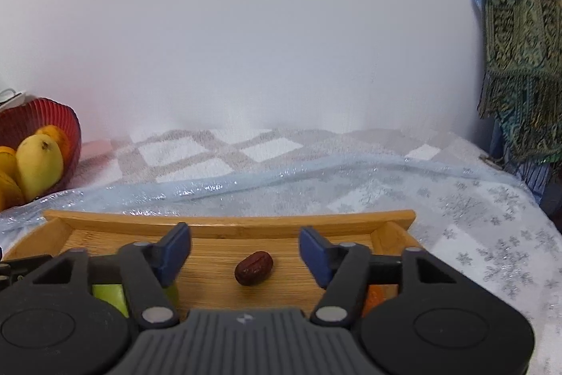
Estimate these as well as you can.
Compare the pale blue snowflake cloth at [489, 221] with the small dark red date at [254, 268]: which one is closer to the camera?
small dark red date
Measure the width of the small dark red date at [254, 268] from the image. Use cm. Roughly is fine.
3
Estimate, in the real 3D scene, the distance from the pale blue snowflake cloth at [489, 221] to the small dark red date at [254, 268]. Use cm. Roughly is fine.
27
